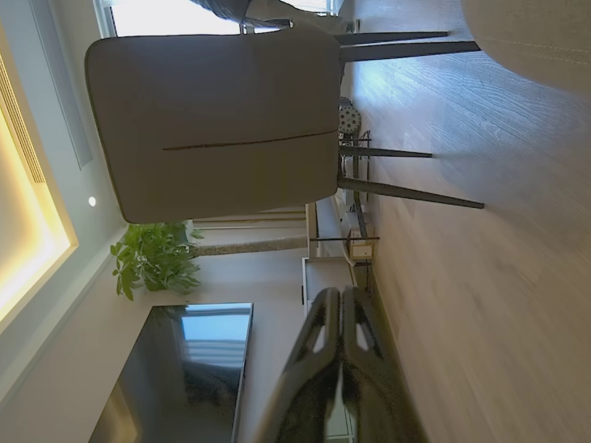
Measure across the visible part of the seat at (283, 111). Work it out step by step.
Physical span ≈ 39.0 cm
Opposite edges: (280, 30), (288, 205)
Apparent span = √((288 - 280)² + (205 - 30)²) = 175 px
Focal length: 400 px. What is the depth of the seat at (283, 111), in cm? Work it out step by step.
Distance from the camera = focal length × physical span / apparent span = 400 × 39.0 / 175 = 89.1 cm
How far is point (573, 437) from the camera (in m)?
0.721
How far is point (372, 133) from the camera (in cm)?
291.8
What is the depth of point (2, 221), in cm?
283.9
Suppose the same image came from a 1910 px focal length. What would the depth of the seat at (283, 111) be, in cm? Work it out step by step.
Distance from the camera = focal length × physical span / apparent span = 1910 × 39.0 / 175 = 425.7 cm
